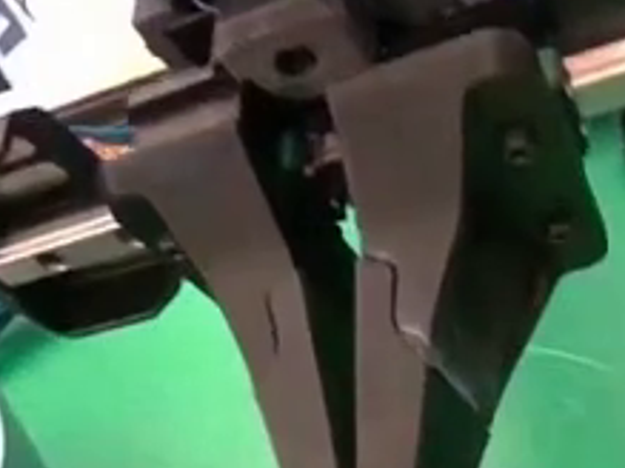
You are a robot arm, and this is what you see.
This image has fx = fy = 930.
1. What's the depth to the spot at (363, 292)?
5.3 in
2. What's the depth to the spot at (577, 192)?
5.8 in
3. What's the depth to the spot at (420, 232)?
5.2 in
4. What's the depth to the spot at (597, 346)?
13.8 in
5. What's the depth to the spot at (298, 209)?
6.0 in
